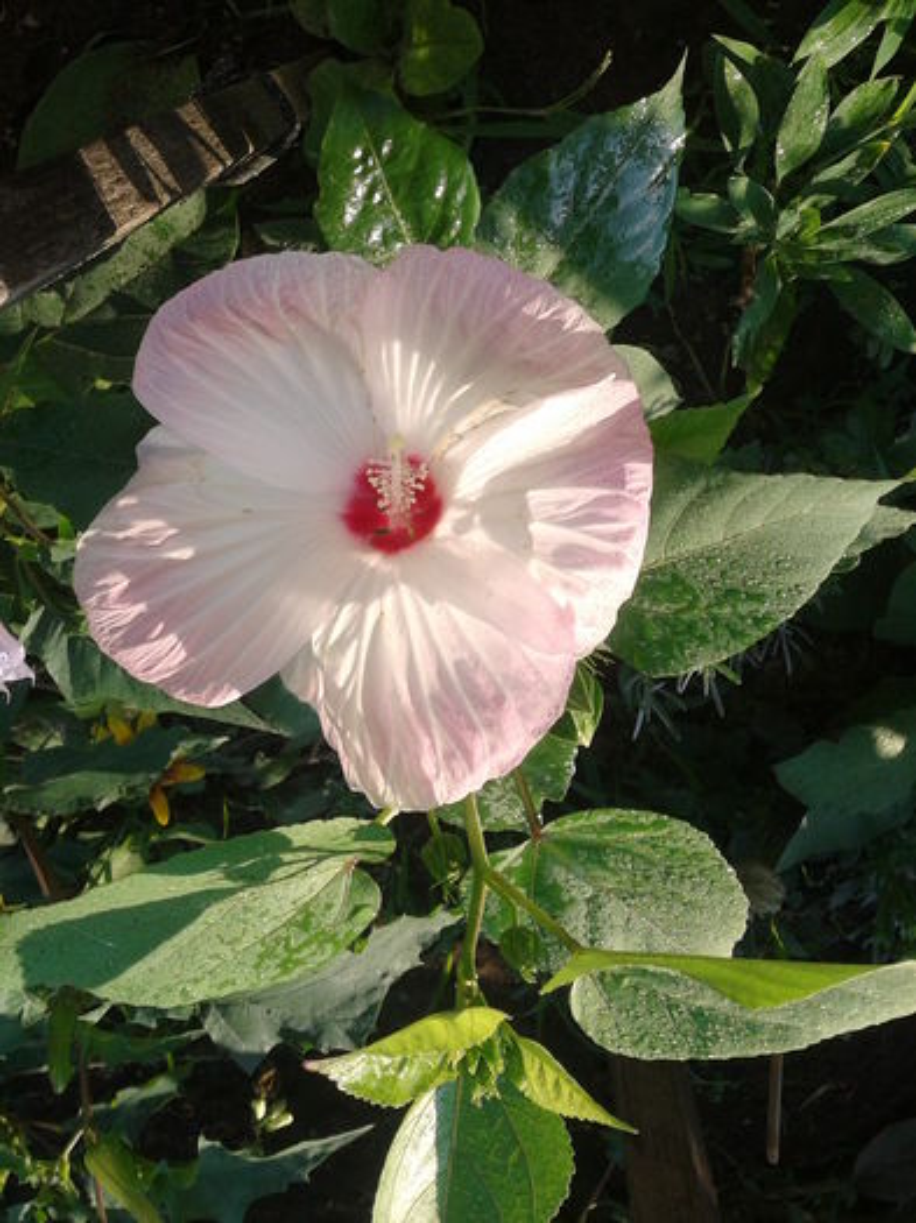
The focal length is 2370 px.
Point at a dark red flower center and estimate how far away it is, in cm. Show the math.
Location: (392, 502)
Endpoints: (371, 546), (418, 455)
Apparent size = √((418 - 371)² + (546 - 455)²) = 102 px
True size ≈ 3.8 cm
Depth = focal length × true size / apparent size = 2370 × 3.8 / 102 = 88.3 cm
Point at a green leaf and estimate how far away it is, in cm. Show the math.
Location: (733, 560)
Endpoints: (611, 646), (891, 481)
Apparent size = √((891 - 611)² + (646 - 481)²) = 325 px
True size ≈ 13.2 cm
Depth = focal length × true size / apparent size = 2370 × 13.2 / 325 = 96.3 cm
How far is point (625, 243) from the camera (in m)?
0.96
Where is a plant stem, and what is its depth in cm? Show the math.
Location: (474, 905)
Endpoints: (467, 1005), (474, 795)
Apparent size = √((474 - 467)² + (1005 - 795)²) = 210 px
True size ≈ 8.4 cm
Depth = focal length × true size / apparent size = 2370 × 8.4 / 210 = 94.8 cm
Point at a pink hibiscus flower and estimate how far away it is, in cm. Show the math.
Location: (378, 509)
Endpoints: (127, 490), (644, 527)
Apparent size = √((644 - 127)² + (527 - 490)²) = 518 px
True size ≈ 18.7 cm
Depth = focal length × true size / apparent size = 2370 × 18.7 / 518 = 85.6 cm
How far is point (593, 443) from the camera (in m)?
0.84
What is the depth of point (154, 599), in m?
0.86
